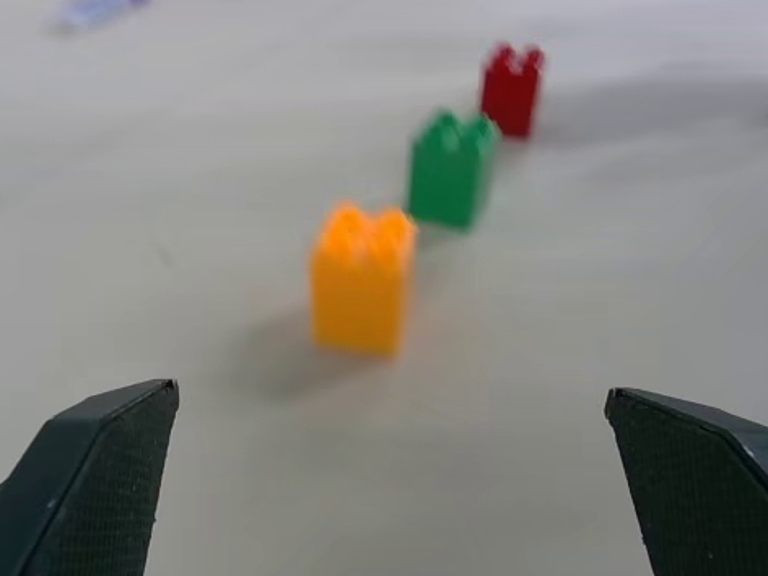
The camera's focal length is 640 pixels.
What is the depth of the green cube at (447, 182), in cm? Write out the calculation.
Actual size ≈ 4.4 cm
Edge pixels: (440, 223), (460, 121)
Apparent size = √((460 − 440)² + (223 − 121)²) = 104 px
Distance = focal length × actual size / apparent size = 640 × 4.4 / 104 = 27.1 cm
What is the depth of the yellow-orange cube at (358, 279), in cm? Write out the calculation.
Actual size ≈ 4.6 cm
Edge pixels: (350, 351), (367, 215)
Apparent size = √((367 − 350)² + (351 − 215)²) = 137 px
Distance = focal length × actual size / apparent size = 640 × 4.6 / 137 = 21.5 cm
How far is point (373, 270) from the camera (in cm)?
20.2
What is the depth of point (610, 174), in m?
0.322
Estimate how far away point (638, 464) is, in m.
0.093
